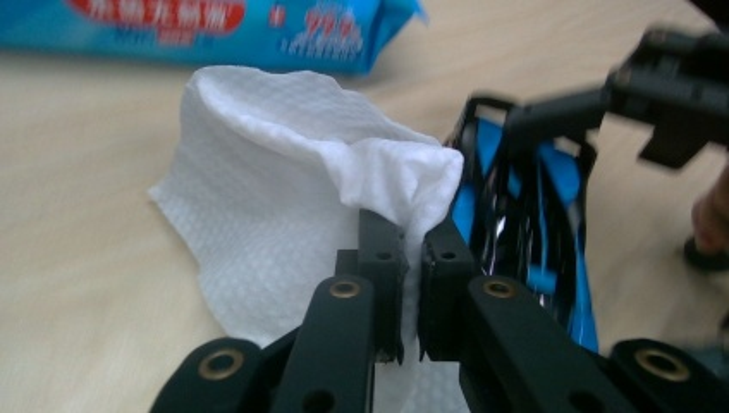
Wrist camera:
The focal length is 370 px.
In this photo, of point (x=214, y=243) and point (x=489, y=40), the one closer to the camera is point (x=214, y=243).
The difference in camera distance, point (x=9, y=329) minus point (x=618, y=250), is -8.5 cm.
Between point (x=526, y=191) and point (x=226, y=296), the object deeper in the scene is point (x=526, y=191).
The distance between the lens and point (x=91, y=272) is 12.2 cm.
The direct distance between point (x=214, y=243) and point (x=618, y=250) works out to 19.6 cm.
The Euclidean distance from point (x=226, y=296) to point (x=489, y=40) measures 23.6 cm.
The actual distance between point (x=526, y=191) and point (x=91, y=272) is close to 15.9 cm.
